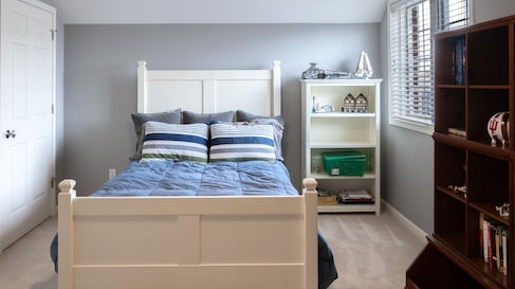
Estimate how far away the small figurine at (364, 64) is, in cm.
450.8
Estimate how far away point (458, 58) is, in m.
2.503
